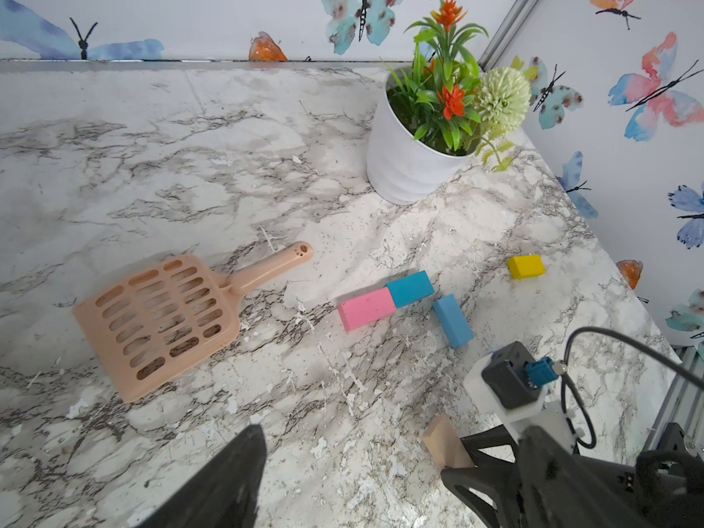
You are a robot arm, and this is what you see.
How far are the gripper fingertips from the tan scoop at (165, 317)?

I estimate 235 mm.

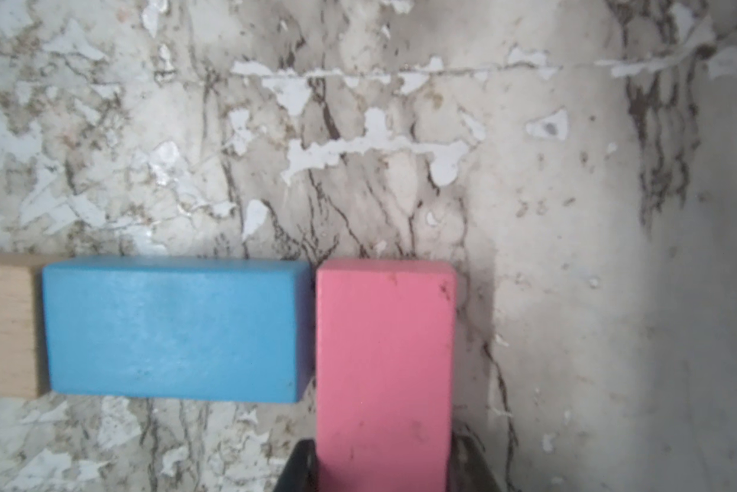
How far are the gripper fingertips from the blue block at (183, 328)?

I estimate 54 mm.

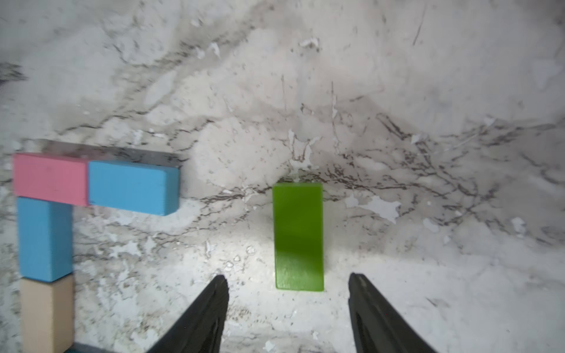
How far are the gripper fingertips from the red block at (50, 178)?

I estimate 172 mm.

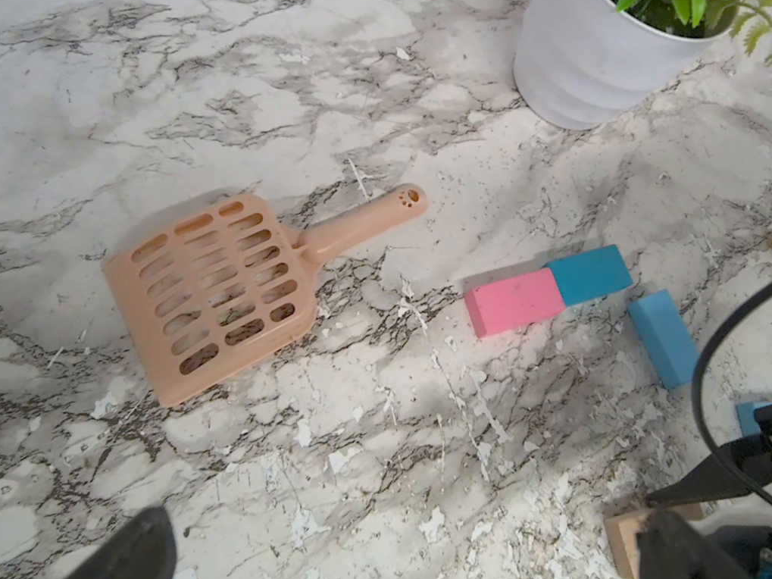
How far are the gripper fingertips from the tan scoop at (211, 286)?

I estimate 208 mm.

